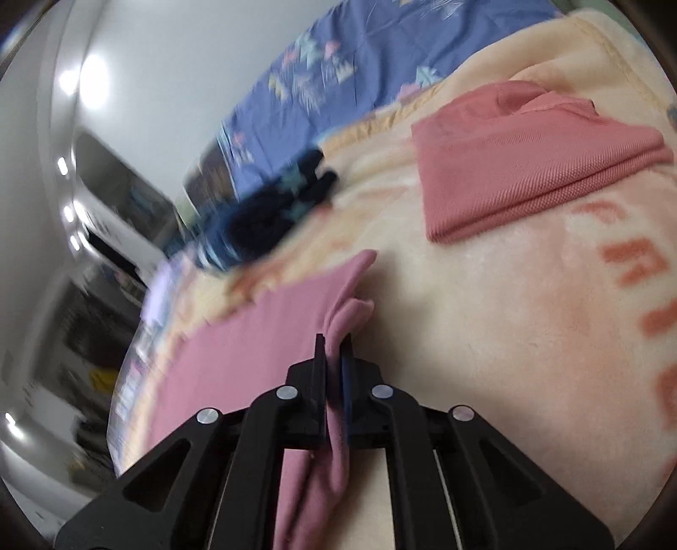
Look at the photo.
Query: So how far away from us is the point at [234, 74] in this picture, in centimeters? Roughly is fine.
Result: I'd say 86cm.
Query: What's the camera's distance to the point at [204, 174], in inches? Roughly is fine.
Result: About 49in.
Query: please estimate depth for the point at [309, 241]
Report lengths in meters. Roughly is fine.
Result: About 0.27m from the camera.
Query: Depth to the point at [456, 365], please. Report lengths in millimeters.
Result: It's about 90mm away.
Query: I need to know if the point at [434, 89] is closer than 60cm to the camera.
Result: Yes
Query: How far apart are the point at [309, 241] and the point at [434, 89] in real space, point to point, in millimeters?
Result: Around 382mm.
